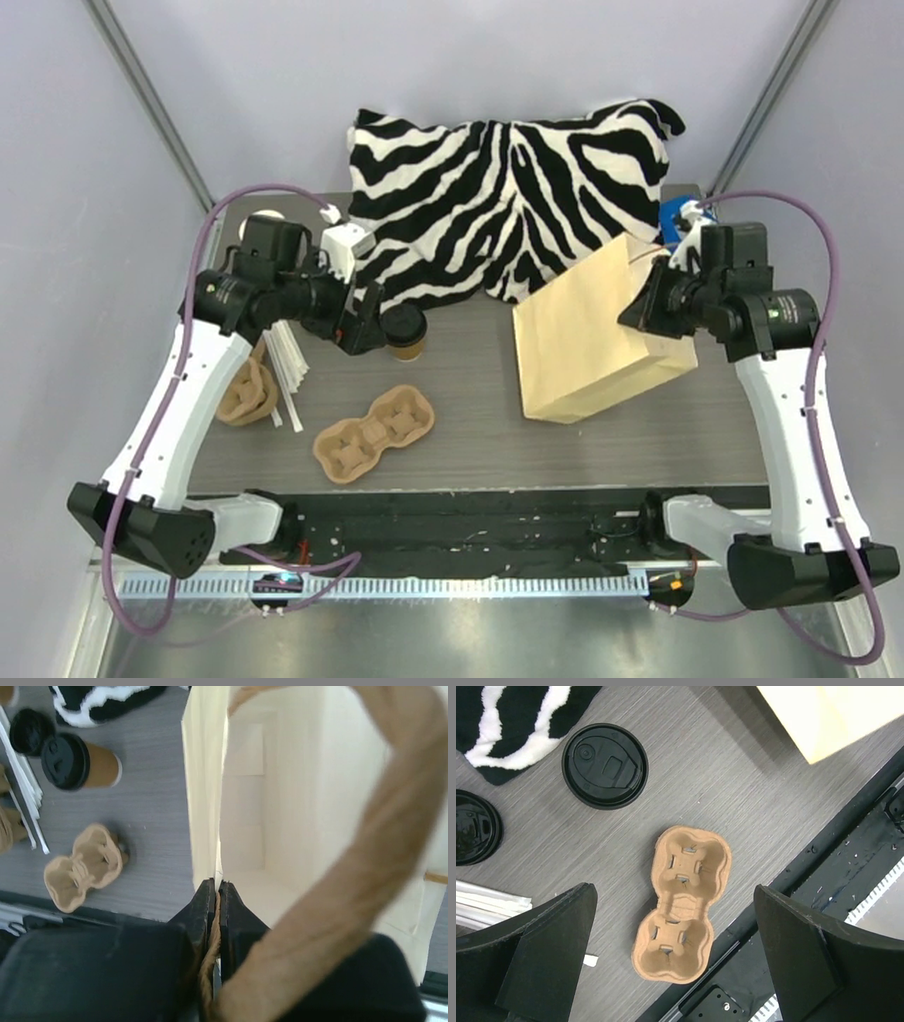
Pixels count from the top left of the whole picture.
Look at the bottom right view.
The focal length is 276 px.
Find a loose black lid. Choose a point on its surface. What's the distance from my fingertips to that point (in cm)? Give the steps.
Where the fingertips would meet: pixel (674, 889), depth ~ 14.9 cm
Loose black lid: pixel (473, 826), depth ~ 32.9 cm
Forward = object depth - fingertip depth = 32.9 - 14.9 = 18.0 cm
Right of the fingertips ~ -24.7 cm
Down from the fingertips ~ -5.4 cm
Distance = sqrt(forward**2 + right**2 + down**2) = sqrt(18.0**2 + (-24.7)**2 + (-5.4)**2) = 31.0 cm
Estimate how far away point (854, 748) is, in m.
0.452
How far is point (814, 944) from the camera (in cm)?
8.5
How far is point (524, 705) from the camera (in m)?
0.305
